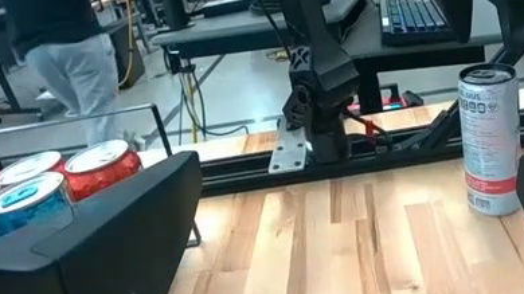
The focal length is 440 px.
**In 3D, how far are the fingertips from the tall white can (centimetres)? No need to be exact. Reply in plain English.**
From the fingertips, the distance to the tall white can comes to 36cm.

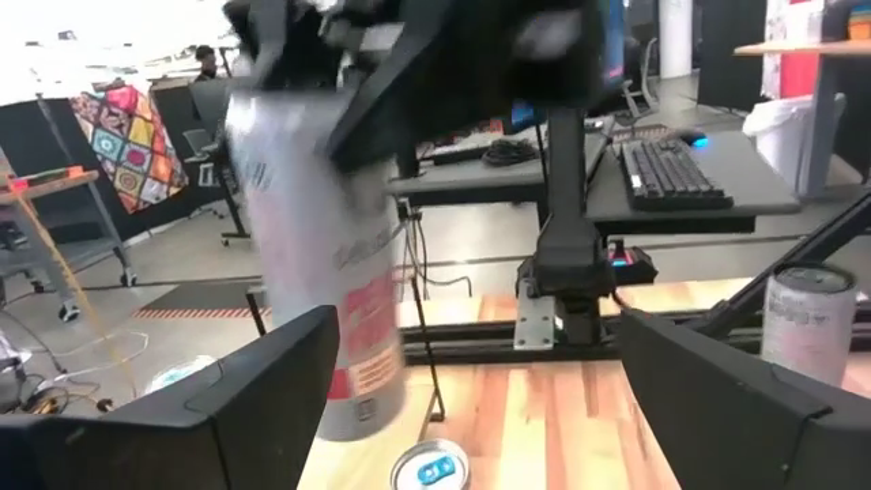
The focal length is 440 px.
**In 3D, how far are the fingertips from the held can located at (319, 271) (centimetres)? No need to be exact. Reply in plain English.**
From the fingertips, the distance to the held can located at (319, 271) comes to 8cm.

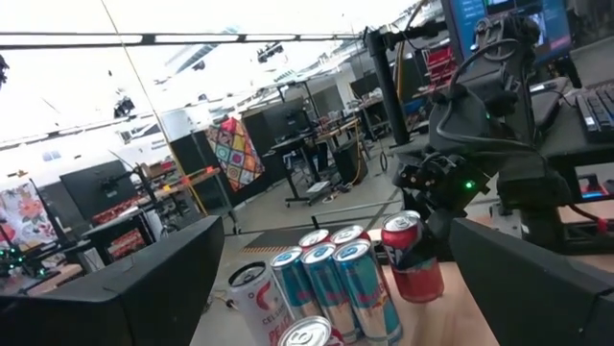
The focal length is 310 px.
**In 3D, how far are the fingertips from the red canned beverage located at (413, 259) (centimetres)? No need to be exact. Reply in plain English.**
From the fingertips, the distance to the red canned beverage located at (413, 259) comes to 33cm.

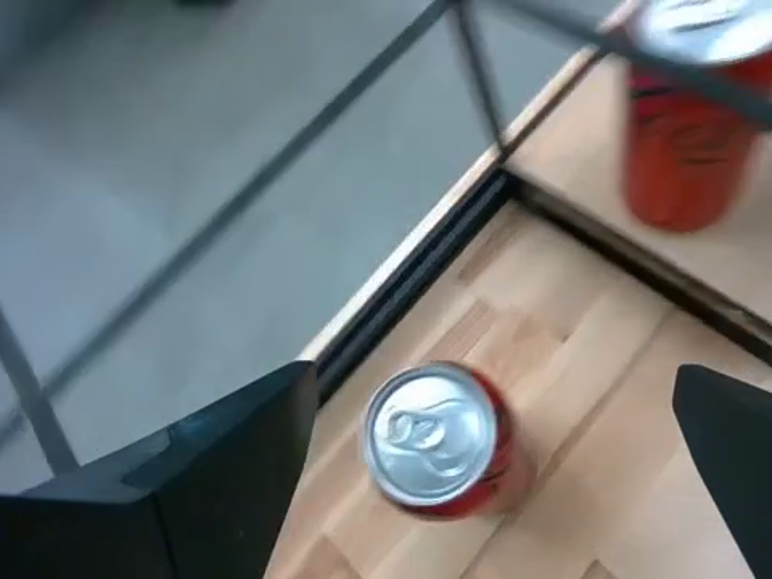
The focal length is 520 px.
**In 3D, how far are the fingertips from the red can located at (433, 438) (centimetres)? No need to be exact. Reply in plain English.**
From the fingertips, the distance to the red can located at (433, 438) comes to 10cm.

